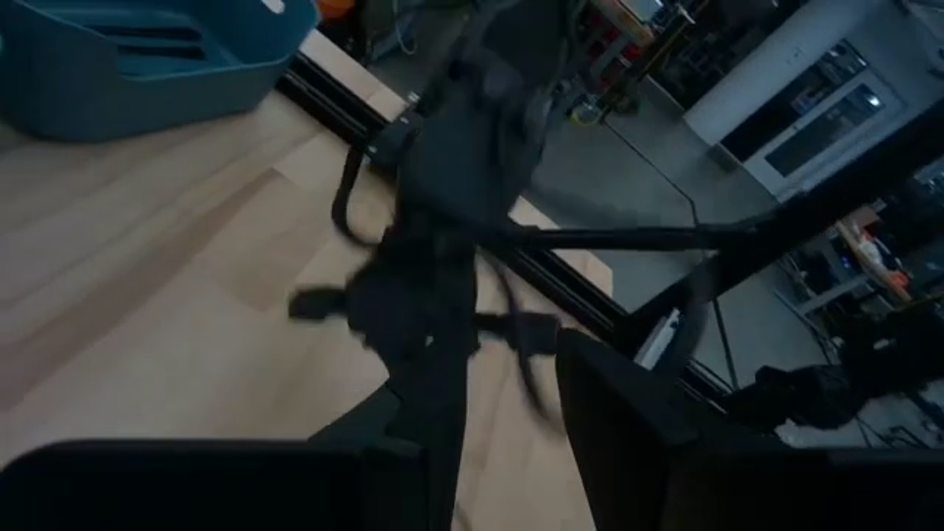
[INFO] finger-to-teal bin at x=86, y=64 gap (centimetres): 36.9
